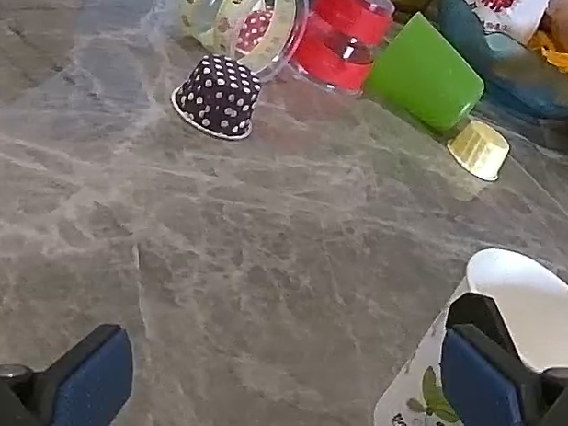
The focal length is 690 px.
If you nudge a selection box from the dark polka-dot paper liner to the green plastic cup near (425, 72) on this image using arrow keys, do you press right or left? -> right
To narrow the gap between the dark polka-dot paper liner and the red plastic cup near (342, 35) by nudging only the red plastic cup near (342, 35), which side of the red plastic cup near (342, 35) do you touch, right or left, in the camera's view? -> right
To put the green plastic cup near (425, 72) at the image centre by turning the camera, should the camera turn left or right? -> right
